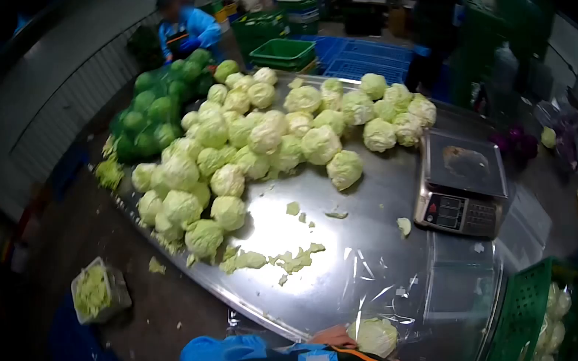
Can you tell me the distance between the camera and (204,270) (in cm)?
69.8

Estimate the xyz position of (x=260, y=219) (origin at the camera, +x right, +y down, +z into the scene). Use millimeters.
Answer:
(-101, 138, 793)

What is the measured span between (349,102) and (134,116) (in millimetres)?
1109

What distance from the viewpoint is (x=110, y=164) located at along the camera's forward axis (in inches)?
41.94

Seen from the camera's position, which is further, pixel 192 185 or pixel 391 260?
pixel 192 185

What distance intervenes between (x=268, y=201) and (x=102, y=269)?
1782 mm

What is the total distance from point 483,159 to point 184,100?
1625 mm

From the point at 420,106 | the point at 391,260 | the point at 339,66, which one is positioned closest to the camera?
the point at 391,260

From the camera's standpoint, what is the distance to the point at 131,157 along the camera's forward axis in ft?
3.433

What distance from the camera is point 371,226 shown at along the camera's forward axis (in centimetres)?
69.8

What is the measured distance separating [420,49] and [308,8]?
317.4cm

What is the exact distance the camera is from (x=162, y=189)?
0.707 meters

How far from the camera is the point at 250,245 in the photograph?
0.731m

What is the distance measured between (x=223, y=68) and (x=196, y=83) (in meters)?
0.201

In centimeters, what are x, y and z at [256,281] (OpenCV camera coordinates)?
(-10.1, 31.9, 66.4)

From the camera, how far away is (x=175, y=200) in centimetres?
65.3

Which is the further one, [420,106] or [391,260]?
[420,106]

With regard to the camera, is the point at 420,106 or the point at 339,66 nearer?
the point at 420,106

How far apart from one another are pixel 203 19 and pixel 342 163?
166.5cm

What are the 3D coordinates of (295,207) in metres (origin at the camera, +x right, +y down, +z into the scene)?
(0.023, 0.094, 0.780)

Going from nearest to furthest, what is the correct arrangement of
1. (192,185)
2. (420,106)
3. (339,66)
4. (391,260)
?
1. (391,260)
2. (192,185)
3. (420,106)
4. (339,66)

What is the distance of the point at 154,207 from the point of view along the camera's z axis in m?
0.766

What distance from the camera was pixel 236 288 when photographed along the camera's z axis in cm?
65.5
